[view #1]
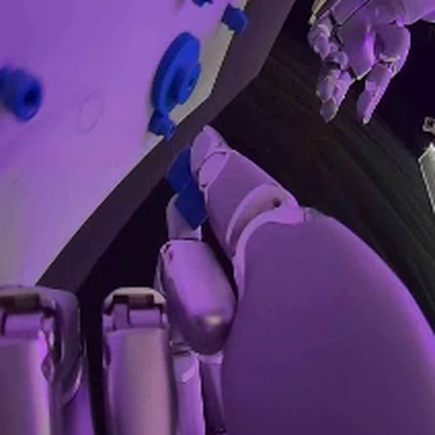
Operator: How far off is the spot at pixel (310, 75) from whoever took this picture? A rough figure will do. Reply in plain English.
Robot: Roughly 195 centimetres.
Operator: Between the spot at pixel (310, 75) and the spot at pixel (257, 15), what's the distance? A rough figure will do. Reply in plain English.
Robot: Looks like 180 centimetres.
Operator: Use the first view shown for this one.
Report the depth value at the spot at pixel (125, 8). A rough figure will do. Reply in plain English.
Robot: Close to 13 centimetres.
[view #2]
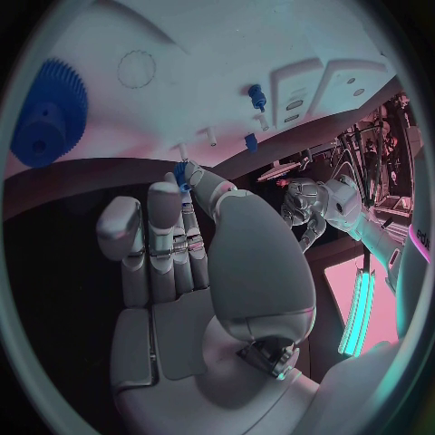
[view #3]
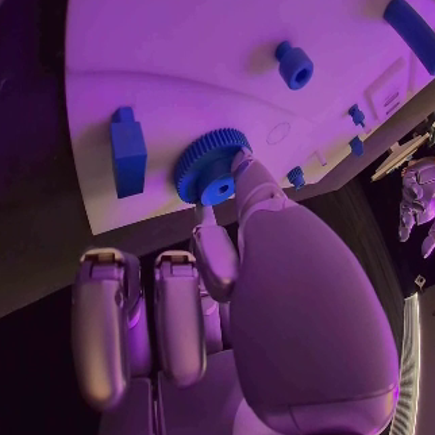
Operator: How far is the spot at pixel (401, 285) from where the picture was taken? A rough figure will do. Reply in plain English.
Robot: 179 centimetres or so.
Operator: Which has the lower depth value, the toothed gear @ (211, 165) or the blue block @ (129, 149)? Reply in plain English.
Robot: The blue block is the nearer one.
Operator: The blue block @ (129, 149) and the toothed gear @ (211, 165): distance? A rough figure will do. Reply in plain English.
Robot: Somewhere around 6 centimetres.
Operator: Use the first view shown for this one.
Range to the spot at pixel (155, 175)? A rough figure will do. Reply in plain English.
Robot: Looks like 37 centimetres.
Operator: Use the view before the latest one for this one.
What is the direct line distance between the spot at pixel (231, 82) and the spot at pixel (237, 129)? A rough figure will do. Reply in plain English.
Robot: Best guess: 8 centimetres.
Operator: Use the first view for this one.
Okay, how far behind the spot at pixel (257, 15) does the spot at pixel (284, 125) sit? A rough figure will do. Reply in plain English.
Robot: 79 centimetres behind.
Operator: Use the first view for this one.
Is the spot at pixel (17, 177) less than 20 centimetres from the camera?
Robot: Yes
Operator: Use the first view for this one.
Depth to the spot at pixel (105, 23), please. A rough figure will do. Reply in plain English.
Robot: It's 13 centimetres away.
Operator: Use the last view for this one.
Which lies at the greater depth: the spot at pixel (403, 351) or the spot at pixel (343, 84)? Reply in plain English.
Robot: Farther: the spot at pixel (403, 351)
